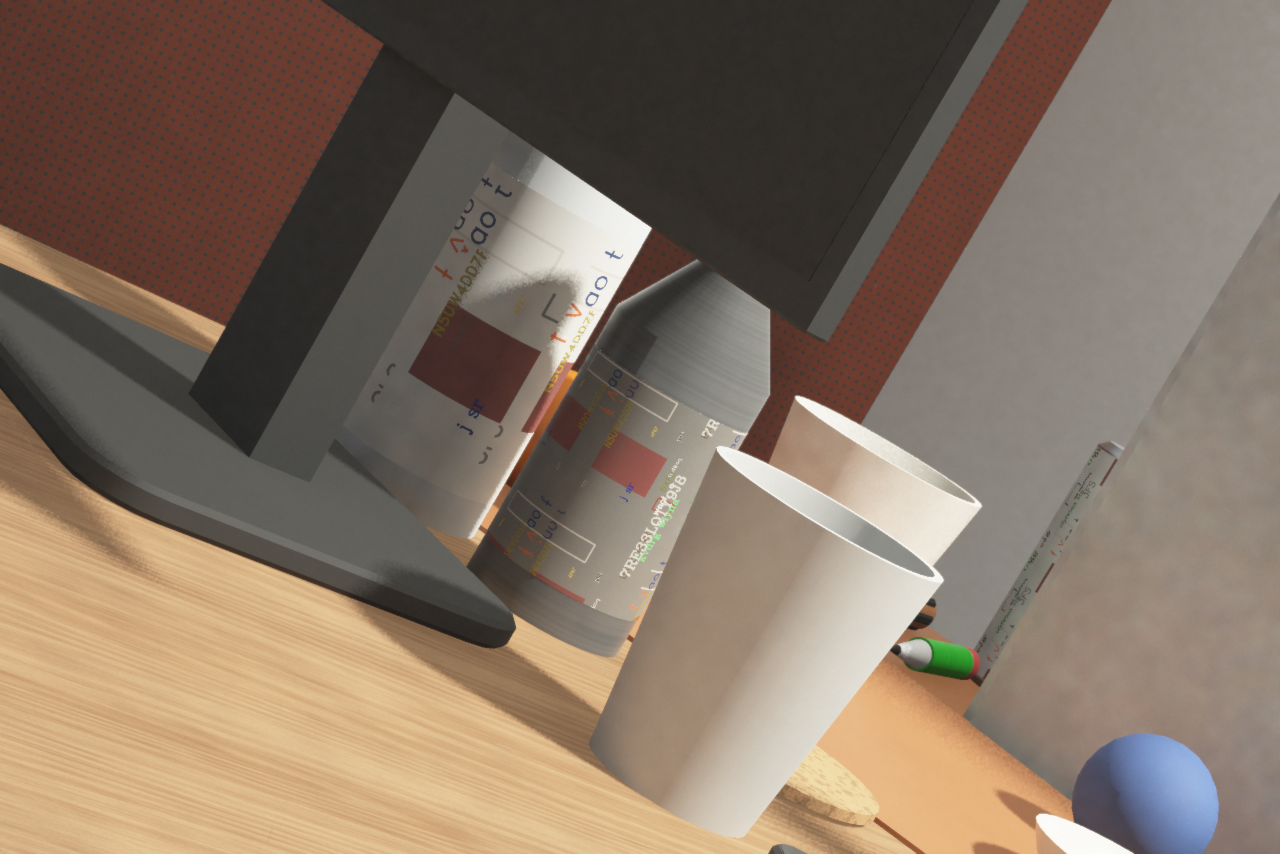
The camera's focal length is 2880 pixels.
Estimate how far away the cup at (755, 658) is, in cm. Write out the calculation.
Real span ≈ 6.5 cm
Endpoints: (652, 596), (841, 710)
Span in the image = √((841 - 652)² + (710 - 596)²) = 221 px
Distance = focal length × real span / span in the image = 2880 × 6.5 / 221 = 84.7 cm
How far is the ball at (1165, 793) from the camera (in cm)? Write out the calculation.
Real span ≈ 5.5 cm
Endpoints: (1073, 793), (1216, 793)
Span in the image = 1216 - 1073 = 143 px
Distance = focal length × real span / span in the image = 2880 × 5.5 / 143 = 110.8 cm
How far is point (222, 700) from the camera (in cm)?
70.9
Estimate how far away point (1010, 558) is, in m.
2.46
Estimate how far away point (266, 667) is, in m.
0.76
